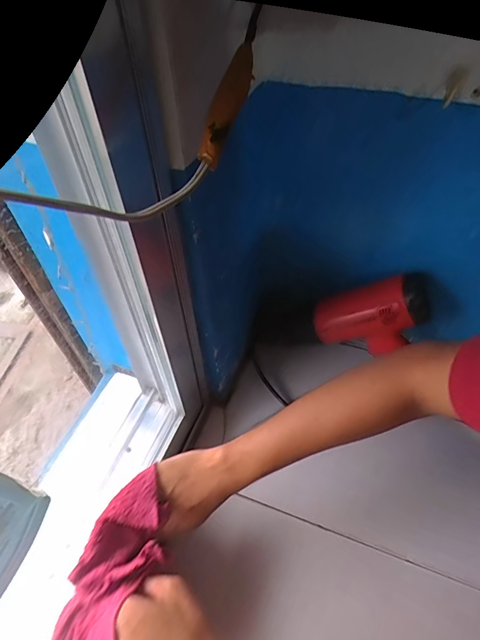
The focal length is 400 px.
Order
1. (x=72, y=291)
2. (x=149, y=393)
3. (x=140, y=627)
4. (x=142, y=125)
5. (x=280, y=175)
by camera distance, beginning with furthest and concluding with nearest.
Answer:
(x=149, y=393) > (x=280, y=175) > (x=72, y=291) > (x=140, y=627) > (x=142, y=125)

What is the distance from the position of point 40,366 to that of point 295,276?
5.556 feet

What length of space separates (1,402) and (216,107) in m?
1.973

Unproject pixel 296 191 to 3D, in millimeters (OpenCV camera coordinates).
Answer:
(82, -188, 584)

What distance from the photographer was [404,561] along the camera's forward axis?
0.491 meters

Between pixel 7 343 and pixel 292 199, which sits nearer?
pixel 292 199

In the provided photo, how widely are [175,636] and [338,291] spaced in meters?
0.489

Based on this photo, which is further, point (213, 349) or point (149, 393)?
point (149, 393)

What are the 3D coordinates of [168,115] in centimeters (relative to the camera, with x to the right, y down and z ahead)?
(-5.3, -14.9, 29.2)

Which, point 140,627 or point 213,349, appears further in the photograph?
point 213,349

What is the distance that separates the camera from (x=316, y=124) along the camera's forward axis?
0.490 metres

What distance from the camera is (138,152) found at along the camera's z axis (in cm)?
29.5

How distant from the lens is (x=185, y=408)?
0.534m

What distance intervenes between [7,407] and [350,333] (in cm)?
176.4

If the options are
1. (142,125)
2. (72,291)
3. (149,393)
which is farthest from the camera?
(149,393)

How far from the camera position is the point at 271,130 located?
504 millimetres

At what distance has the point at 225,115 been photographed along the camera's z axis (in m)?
0.286

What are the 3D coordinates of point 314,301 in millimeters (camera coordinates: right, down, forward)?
(124, -30, 666)

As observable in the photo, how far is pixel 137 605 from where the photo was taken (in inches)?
13.98

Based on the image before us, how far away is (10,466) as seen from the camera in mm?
1645

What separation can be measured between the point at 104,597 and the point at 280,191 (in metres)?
0.531

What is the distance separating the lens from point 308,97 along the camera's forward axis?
46.5cm

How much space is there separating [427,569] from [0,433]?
5.884ft
